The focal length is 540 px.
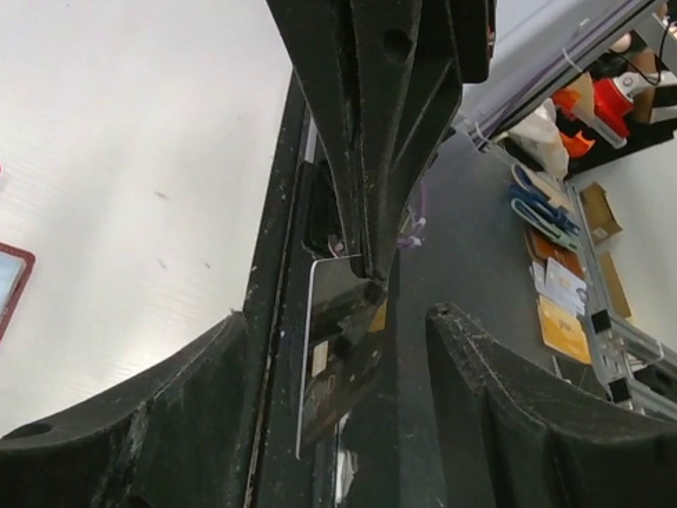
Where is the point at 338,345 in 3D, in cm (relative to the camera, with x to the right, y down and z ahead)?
(0.0, 2.9, 17.2)

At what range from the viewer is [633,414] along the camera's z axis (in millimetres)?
72

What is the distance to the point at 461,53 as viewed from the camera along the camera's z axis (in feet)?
0.611

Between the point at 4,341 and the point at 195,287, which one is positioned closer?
the point at 4,341

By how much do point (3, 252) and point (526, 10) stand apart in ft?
1.841

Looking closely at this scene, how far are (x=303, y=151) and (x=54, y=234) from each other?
0.275 meters

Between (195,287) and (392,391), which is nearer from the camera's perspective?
(195,287)

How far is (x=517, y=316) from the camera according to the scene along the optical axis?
670 millimetres

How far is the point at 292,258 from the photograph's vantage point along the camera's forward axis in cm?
48.8

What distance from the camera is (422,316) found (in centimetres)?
55.6

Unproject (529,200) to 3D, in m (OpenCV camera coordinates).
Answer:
(0.290, -0.082, 0.809)

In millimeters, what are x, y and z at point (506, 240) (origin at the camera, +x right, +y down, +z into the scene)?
(236, -20, 751)

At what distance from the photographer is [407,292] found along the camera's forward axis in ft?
1.838

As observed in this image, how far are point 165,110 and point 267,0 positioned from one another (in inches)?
14.36

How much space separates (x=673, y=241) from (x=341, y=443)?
2570mm

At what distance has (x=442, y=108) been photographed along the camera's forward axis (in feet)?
0.653

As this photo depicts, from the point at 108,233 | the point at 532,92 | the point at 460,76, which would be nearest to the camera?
the point at 460,76

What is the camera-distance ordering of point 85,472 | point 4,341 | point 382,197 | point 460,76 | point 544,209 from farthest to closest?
point 544,209
point 4,341
point 460,76
point 382,197
point 85,472

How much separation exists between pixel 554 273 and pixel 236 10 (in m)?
0.549

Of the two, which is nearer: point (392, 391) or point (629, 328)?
point (392, 391)

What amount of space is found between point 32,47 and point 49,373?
264mm

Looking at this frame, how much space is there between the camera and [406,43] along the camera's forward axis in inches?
5.81

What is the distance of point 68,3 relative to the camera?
1.557 ft
